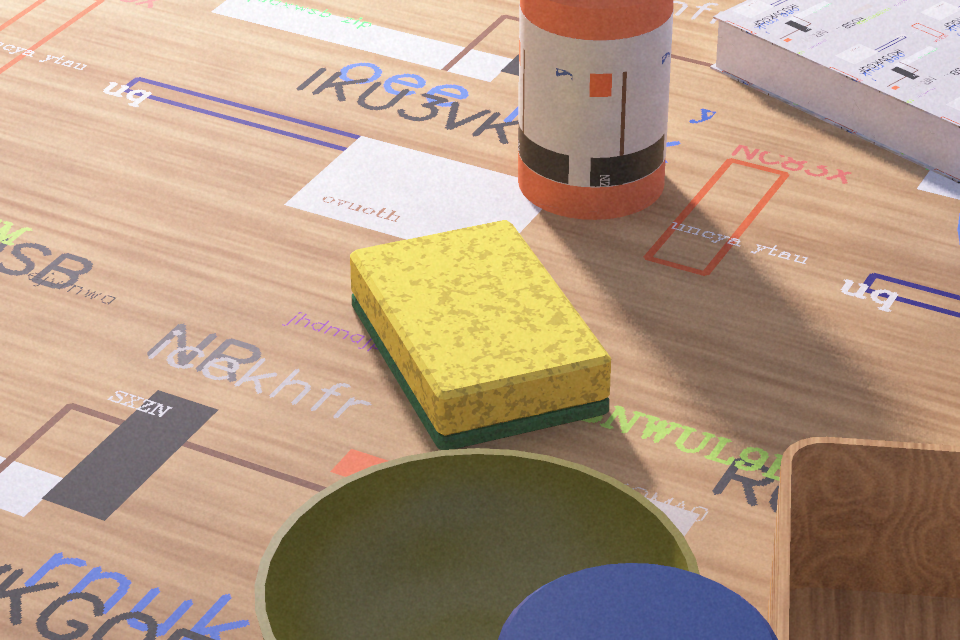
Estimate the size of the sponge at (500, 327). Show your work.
Physical span ≈ 7.2 cm
Edges: (382, 354), (575, 310)
Span in pixels = √((575 - 382)² + (354 - 310)²) = 198 px
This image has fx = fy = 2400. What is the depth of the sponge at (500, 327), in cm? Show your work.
Distance = focal length · physical span / span in pixels = 2400 · 7.2 / 198 = 87.3 cm
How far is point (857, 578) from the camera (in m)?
0.76
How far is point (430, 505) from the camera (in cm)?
76.4
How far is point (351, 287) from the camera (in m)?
0.89
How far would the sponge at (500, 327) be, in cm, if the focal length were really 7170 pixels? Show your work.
Distance = focal length · physical span / span in pixels = 7170 · 7.2 / 198 = 260.7 cm
